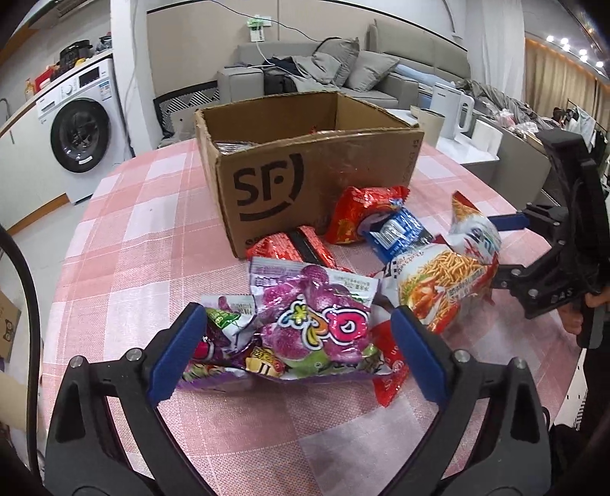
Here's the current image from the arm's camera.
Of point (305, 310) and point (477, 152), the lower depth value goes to point (305, 310).
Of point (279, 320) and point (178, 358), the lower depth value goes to point (178, 358).
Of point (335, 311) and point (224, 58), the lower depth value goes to point (335, 311).
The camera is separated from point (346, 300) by 12.5 centimetres.
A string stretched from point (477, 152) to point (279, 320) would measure 108.3 centimetres.
